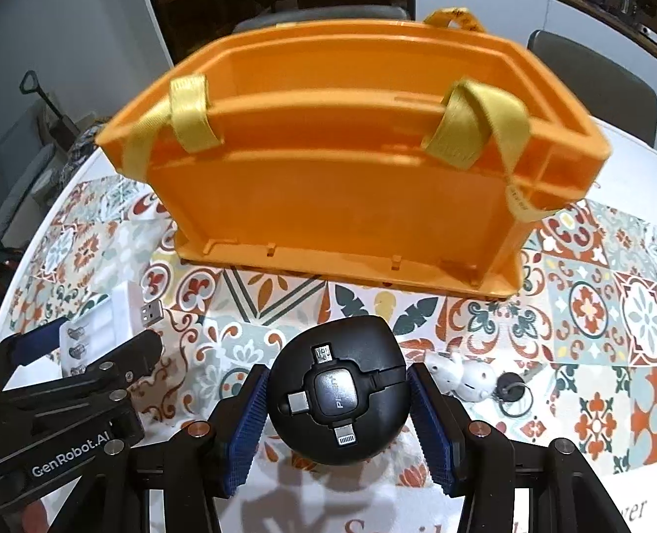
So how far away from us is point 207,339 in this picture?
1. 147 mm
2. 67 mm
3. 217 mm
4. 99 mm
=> 3.
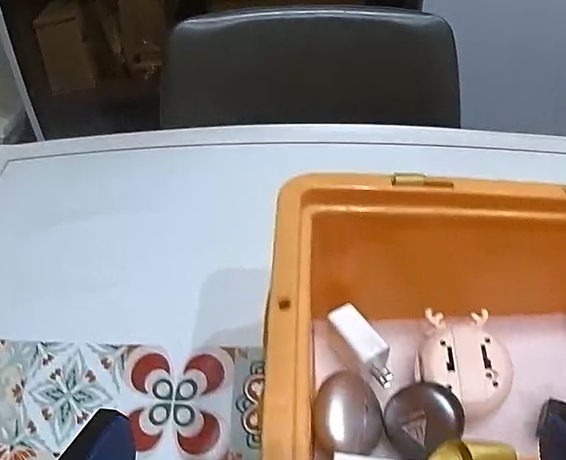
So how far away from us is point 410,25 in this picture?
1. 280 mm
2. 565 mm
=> 2.
